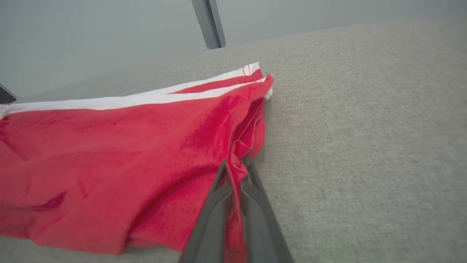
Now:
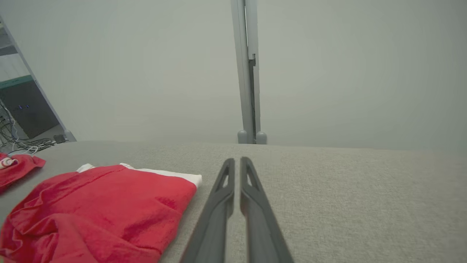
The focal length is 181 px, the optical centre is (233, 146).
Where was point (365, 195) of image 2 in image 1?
[328, 63]
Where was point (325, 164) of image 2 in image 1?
[286, 45]
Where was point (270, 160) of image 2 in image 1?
[223, 57]
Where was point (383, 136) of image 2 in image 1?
[361, 23]
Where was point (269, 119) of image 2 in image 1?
[232, 27]
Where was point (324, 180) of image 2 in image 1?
[283, 59]
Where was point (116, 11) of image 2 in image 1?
out of view
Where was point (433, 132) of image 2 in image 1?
[414, 9]
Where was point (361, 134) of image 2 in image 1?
[336, 26]
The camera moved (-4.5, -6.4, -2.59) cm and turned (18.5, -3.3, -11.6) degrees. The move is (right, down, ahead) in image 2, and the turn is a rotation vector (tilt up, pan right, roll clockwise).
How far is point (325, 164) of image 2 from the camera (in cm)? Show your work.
Match in image 1: (286, 45)
Lens distortion: small
Without the rotation = (286, 45) rotated by (-18.5, 3.3, 11.6) degrees = (303, 122)
Parallax in y = 122 - 164 = -42 px
Pixels from centre = 122 - 146 = -24 px
Depth = (focal length * move down - pixels from centre * move ahead) / parallax = (181 * (-6.4) - (-24) * (-2.59)) / (-42) = (-1158.4 - 62.16) / (-42) = -1220.56 / (-42) = 29.1 cm
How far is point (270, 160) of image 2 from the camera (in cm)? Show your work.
Match in image 1: (223, 57)
Lens distortion: small
Without the rotation = (223, 57) rotated by (-18.5, 3.3, 11.6) degrees = (245, 122)
Parallax in y = 122 - 160 = -38 px
Pixels from centre = 122 - 146 = -24 px
Depth = (focal length * move down - pixels from centre * move ahead) / parallax = (181 * (-6.4) - (-24) * (-2.59)) / (-38) = (-1158.4 - 62.16) / (-38) = -1220.56 / (-38) = 32.1 cm
